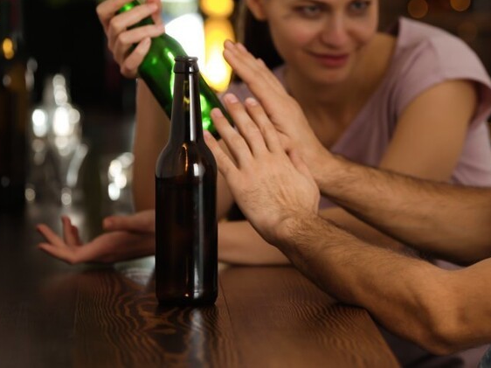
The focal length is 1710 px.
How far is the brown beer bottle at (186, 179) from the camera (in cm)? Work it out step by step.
Endpoints: (186, 56), (186, 304)
Actual size ~ 26.9 cm
Size in pixels = 304 - 56 = 248 px
Distance from the camera = focal length * actual size / size in pixels = 1710 * 26.9 / 248 = 185.5 cm
